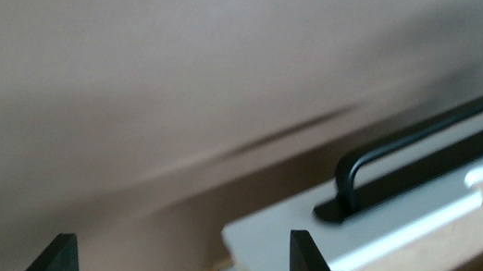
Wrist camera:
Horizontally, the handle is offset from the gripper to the right.
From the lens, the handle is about 9.0 in away.
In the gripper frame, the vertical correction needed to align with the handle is 0.7 in up.
